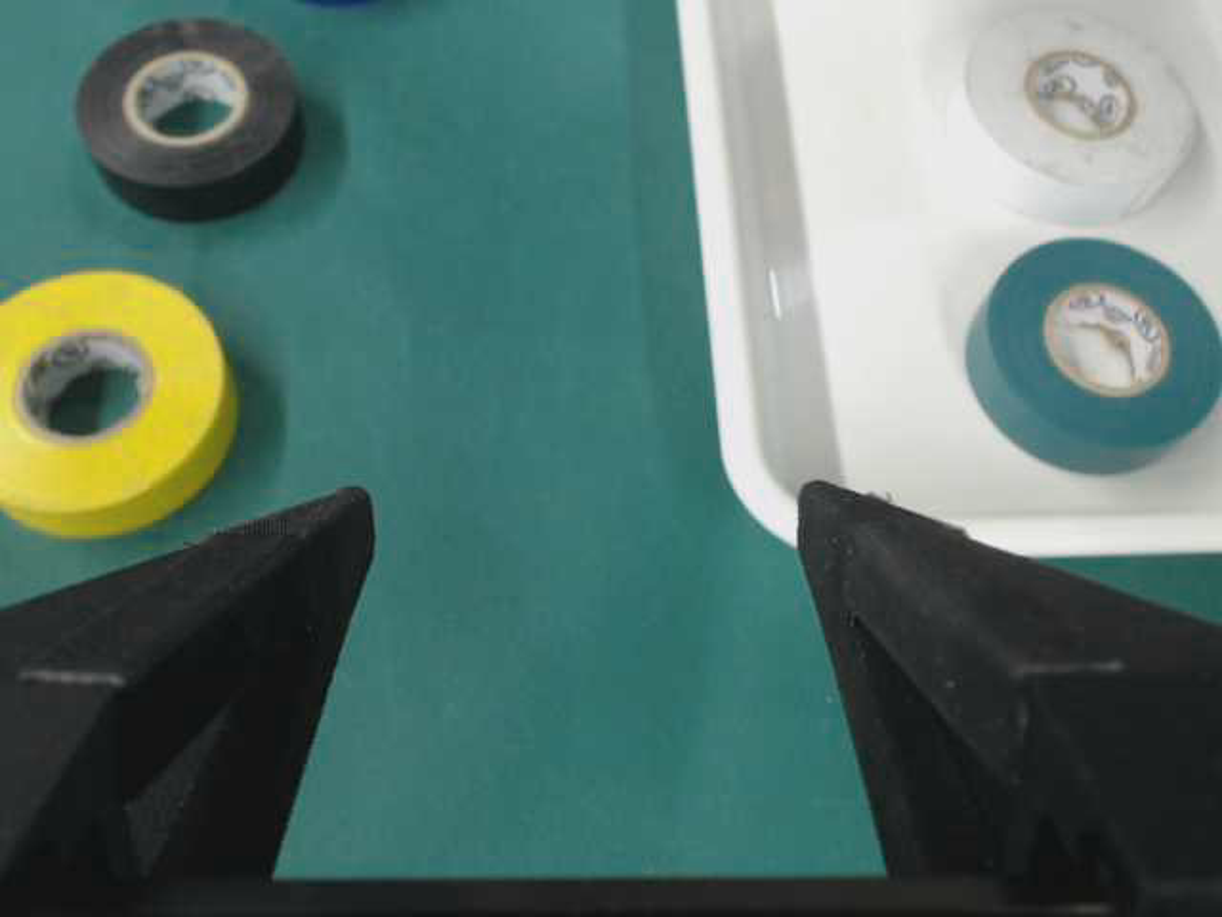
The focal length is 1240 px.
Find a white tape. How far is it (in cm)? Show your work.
Pixel: (1072, 119)
Edges: (966, 69), (1175, 173)
Span in the image = √((1175 − 966)² + (173 − 69)²) = 233 px
True span ≈ 7.2 cm
Depth = focal length × true span / span in the image = 1240 × 7.2 / 233 = 38.3 cm
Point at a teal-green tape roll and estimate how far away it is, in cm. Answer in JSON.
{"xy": [1093, 344], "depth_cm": 36.7}
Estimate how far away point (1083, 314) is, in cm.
36.5
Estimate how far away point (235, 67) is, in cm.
37.9
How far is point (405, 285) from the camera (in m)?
0.37
